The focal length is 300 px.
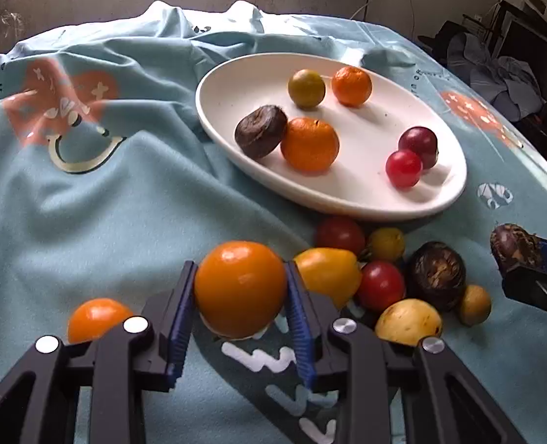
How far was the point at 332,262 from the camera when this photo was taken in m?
0.15

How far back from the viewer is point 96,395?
51mm

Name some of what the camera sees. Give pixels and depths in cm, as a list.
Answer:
- white oval plate [425,194]: 23.0 cm
- rumpled light blue cloth [18,224]: 14.3 cm
- orange tomato [240,287]: 10.3 cm

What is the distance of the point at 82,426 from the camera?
9.7 cm

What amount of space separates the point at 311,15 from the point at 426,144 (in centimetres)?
49.8

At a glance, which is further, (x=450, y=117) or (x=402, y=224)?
(x=450, y=117)

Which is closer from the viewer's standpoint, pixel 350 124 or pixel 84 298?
pixel 84 298

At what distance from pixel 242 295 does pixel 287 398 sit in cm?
7.3

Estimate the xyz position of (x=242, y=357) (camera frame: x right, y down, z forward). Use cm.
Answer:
(-1.4, 7.0, 14.4)

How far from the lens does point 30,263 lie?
13.8 centimetres

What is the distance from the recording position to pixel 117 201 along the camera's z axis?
0.612 feet

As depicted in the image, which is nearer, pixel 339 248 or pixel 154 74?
pixel 339 248

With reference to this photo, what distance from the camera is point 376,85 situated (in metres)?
0.33

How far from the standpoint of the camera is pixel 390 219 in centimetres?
17.6

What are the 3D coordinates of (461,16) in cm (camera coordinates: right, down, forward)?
(97.4, -95.8, 100.7)

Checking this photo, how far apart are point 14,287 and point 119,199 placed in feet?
0.32

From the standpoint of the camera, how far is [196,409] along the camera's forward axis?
0.12 meters

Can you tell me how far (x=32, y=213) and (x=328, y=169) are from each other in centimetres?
21.9
